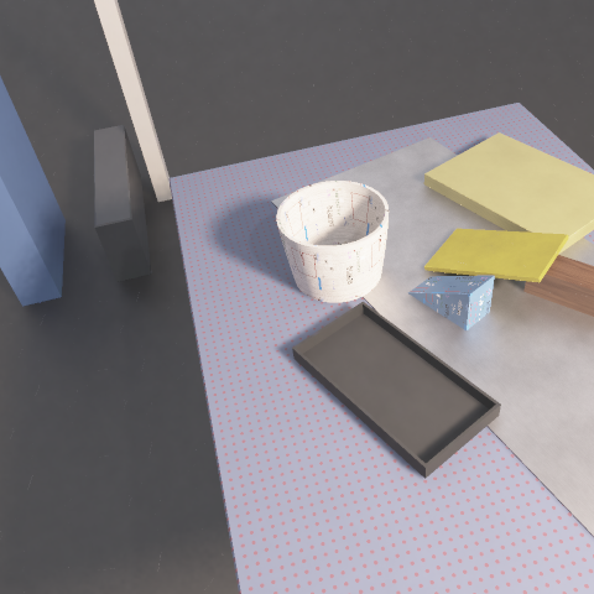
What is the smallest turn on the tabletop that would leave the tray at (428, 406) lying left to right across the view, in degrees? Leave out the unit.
52

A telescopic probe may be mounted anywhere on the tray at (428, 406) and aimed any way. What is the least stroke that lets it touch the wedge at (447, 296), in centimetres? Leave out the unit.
6.2

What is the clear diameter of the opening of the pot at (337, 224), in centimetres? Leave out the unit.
12.7

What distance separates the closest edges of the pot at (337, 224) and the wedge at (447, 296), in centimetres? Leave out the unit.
4.1

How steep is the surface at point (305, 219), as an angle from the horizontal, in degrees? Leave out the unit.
84

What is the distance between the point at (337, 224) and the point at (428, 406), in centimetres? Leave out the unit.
29.5

